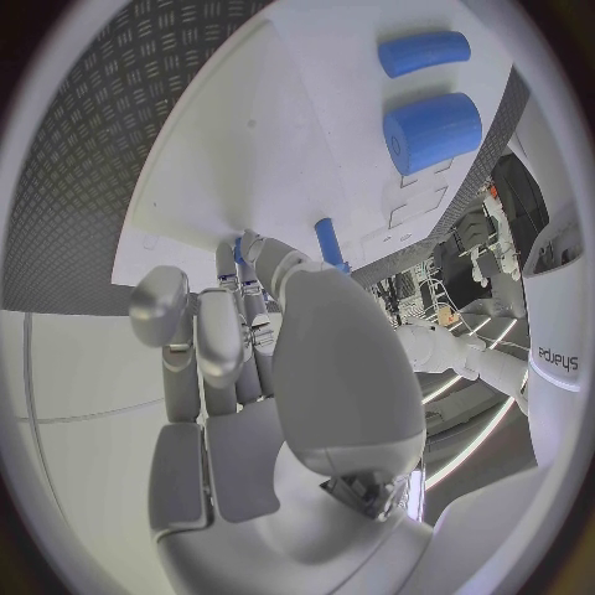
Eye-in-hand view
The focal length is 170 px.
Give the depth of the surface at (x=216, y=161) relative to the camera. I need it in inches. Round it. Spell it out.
Three inches.

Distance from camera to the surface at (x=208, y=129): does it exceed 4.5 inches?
No.

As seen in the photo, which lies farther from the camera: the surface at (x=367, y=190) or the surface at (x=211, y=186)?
The surface at (x=367, y=190).

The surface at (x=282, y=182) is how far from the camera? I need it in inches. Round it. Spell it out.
Four inches.

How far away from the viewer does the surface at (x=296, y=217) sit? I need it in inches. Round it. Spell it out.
Six inches.

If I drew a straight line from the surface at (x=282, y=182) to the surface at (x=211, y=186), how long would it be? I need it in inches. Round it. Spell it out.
Two inches.

